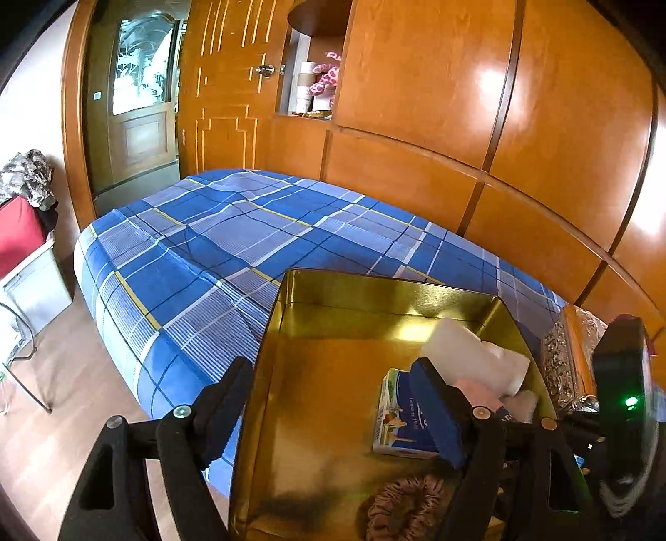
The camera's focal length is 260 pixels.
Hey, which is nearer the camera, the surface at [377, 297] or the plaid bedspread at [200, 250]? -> the surface at [377, 297]
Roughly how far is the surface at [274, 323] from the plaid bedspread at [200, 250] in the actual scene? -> Close to 21.5 cm.
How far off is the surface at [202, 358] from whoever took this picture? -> About 22.6 cm from the camera.
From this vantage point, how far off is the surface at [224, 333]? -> Approximately 25.2 cm.
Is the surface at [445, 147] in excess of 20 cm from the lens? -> Yes
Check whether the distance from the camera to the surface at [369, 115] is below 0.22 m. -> No
